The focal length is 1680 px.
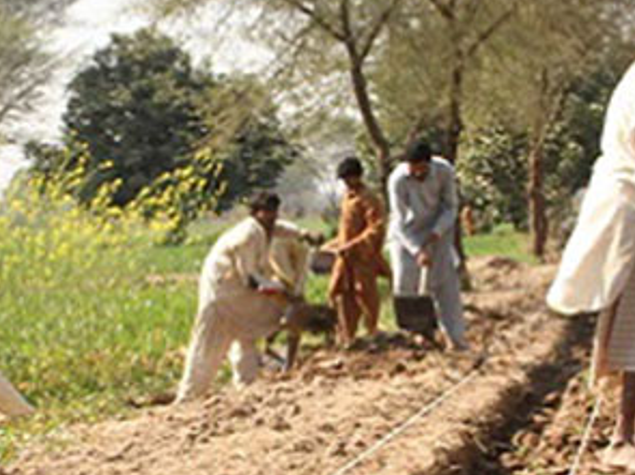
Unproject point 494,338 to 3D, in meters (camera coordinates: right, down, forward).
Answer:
(1.52, 0.87, 14.59)

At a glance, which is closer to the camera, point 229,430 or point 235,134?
point 229,430

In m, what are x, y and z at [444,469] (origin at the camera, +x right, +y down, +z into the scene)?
(0.59, 1.07, 7.78)

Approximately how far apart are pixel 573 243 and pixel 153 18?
1311 centimetres

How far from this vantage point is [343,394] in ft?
33.6

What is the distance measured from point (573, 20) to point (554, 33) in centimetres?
31

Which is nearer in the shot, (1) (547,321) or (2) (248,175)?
(1) (547,321)

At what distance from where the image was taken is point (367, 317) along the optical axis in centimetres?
1367

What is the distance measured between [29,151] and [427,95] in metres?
22.6

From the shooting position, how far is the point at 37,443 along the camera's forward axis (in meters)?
9.06

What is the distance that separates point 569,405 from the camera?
9858mm

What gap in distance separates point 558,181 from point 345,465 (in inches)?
1246

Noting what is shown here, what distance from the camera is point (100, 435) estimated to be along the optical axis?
31.0 feet

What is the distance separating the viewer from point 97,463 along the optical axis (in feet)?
26.6

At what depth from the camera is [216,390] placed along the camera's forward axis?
12438mm

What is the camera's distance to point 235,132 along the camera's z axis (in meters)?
20.4

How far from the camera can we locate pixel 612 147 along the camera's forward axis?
7055 millimetres

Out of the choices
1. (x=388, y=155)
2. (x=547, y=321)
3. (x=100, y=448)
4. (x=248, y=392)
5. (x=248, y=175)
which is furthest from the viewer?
(x=248, y=175)

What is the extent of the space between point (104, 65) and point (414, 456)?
38.4m

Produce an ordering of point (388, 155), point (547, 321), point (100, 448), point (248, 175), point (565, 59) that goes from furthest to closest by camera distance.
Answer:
1. point (248, 175)
2. point (565, 59)
3. point (388, 155)
4. point (547, 321)
5. point (100, 448)

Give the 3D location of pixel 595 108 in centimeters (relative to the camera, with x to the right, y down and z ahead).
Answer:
(655, -305, 4037)

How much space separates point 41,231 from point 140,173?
97.1ft
